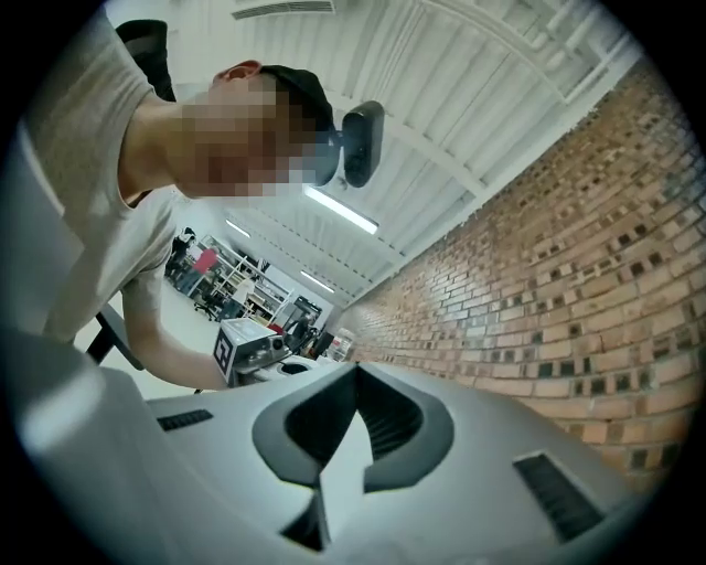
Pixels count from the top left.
- How far off is point [414, 283] from whoever took this picture?
- From the viewpoint of this photo, point [414, 283] is 1.72 m away.
- From where this photo was taken, how far away is point [416, 182]?
- The z-distance from the camera to point [416, 182] is 1.78 m.
- Say the depth of point [260, 366].
- Measured from the camera, point [260, 366] is 0.18 m away.
- Where along the depth axis is point [236, 374], counting from the camera?
- The distance between the camera and point [236, 374] comes out to 0.16 m.
- What's the straight distance from point [430, 200] over to point [205, 302]?
- Between point [430, 200] and point [205, 302], the distance is 5.14 m.
- Is point [376, 217] farther from the camera than point [205, 302], or is it the other way around?
- Of point [376, 217] and point [205, 302], the more remote from the camera is point [205, 302].
- Distance of point [236, 374] relative to point [414, 283]?
- Taking depth into account, point [414, 283] and point [236, 374] are 1.75 m apart.
- Estimate how far point [376, 217] lies from point [260, 366] in the physical scene.
- The actual distance between point [260, 366] and point [376, 217] is close to 2.63 m.
